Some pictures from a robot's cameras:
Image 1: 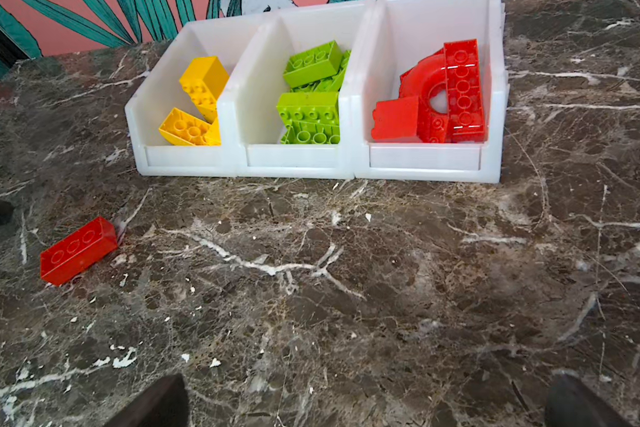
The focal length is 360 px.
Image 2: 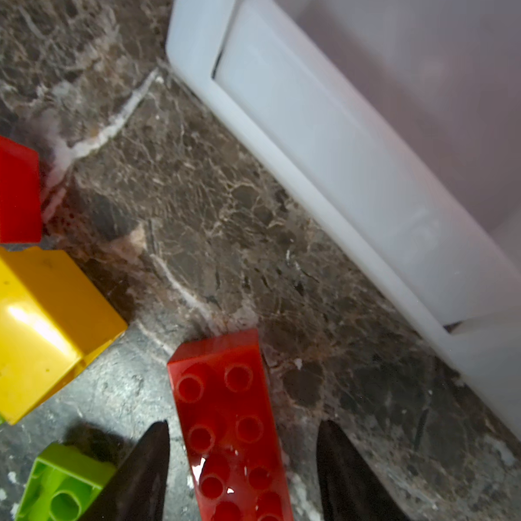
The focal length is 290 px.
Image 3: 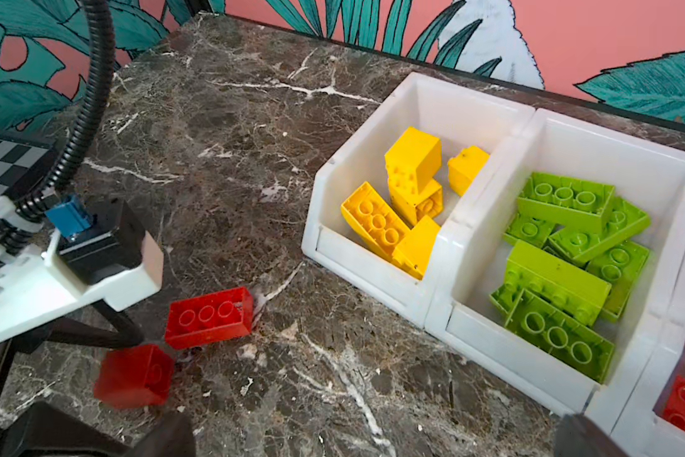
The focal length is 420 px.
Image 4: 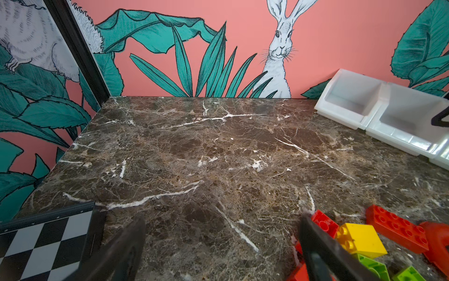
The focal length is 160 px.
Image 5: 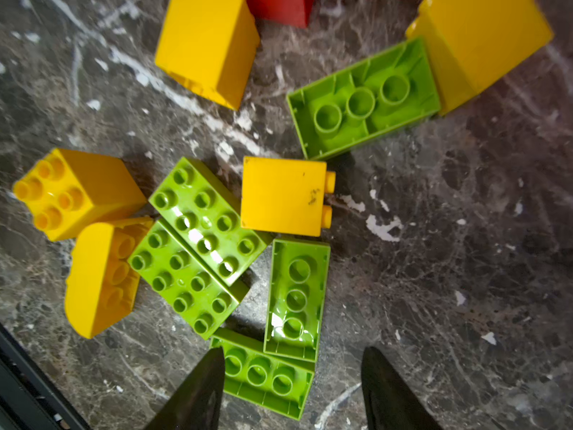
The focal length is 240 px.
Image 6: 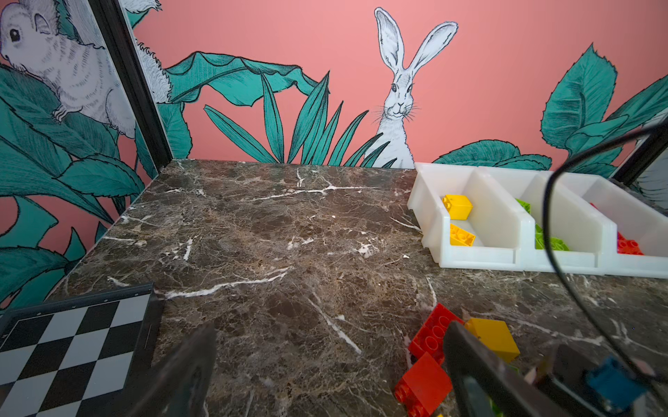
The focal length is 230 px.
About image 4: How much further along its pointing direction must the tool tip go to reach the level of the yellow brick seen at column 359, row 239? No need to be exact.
about 68 millimeters
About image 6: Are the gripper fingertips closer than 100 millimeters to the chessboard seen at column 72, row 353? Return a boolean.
false
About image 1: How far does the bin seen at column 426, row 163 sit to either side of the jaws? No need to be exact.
right 51 millimeters
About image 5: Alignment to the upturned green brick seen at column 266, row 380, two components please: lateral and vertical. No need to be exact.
left 16 millimeters; down 58 millimeters
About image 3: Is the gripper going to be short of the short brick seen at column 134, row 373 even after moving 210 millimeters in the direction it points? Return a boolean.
false
